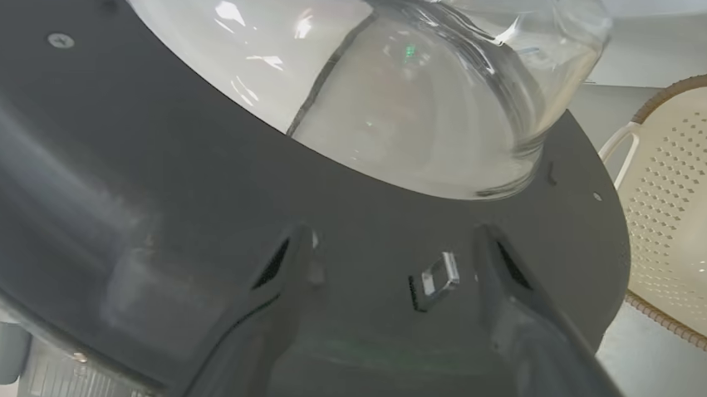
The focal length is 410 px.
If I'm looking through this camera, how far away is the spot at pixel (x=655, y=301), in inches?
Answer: about 14.8 inches
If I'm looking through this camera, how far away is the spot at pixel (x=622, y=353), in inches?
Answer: about 20.1 inches
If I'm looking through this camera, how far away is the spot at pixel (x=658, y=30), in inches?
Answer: about 15.1 inches
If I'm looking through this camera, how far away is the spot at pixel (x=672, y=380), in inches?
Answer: about 17.8 inches
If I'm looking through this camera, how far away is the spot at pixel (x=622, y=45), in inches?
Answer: about 17.8 inches
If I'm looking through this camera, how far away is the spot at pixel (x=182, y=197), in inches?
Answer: about 5.1 inches
